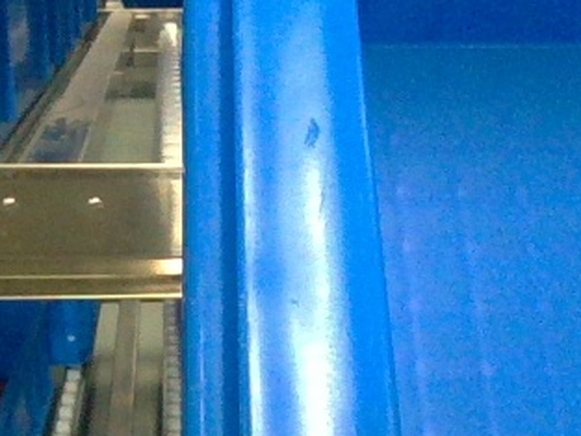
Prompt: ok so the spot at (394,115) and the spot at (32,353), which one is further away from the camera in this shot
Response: The spot at (32,353)

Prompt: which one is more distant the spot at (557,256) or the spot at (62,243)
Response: The spot at (62,243)

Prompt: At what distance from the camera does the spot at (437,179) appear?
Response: 10.9 inches

